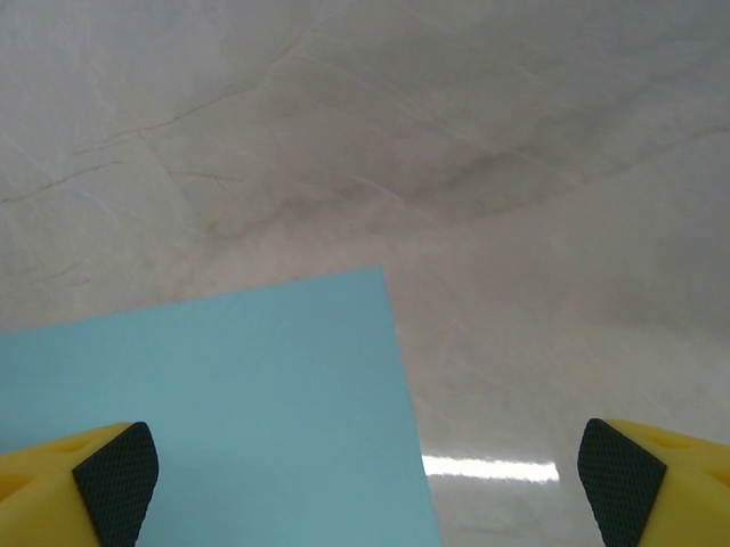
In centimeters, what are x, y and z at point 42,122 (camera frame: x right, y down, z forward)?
(-11.2, -5.4, 15.7)

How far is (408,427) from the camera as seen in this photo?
0.139 metres

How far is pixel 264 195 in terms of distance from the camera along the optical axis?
0.454ft

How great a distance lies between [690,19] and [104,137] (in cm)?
17.0

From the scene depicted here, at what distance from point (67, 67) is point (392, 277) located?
0.130 m

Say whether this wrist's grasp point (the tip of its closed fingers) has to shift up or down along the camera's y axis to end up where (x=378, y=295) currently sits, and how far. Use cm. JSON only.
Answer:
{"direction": "up", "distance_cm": 2.9}

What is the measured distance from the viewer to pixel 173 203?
0.485 feet

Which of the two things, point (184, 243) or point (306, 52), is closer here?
point (306, 52)

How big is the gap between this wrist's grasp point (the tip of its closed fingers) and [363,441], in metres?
0.055

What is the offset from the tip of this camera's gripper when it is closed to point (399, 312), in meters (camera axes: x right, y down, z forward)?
(0.010, -0.024, 0.040)

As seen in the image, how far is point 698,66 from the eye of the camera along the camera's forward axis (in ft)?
0.335

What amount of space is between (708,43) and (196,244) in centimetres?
14.8

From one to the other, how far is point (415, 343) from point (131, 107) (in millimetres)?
119

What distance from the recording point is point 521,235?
120 millimetres

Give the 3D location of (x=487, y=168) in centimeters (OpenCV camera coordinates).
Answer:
(3.4, -2.8, 11.9)

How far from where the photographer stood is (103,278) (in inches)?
6.39

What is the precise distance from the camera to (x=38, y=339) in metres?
0.178

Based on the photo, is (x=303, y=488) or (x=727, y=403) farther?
(x=303, y=488)

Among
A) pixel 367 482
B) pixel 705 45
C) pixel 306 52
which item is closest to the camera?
pixel 705 45

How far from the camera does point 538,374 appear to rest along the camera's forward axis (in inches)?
4.93

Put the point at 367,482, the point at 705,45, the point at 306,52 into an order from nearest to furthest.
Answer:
the point at 705,45
the point at 306,52
the point at 367,482

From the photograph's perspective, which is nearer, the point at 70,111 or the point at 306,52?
the point at 306,52

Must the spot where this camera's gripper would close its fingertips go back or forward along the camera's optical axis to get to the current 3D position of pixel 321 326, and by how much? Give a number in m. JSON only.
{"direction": "forward", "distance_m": 0.049}

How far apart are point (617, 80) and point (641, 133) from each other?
0.046 ft

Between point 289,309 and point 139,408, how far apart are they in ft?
0.254

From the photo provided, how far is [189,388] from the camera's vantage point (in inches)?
6.32

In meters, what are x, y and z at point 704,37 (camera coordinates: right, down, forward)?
(0.078, -0.054, 0.101)
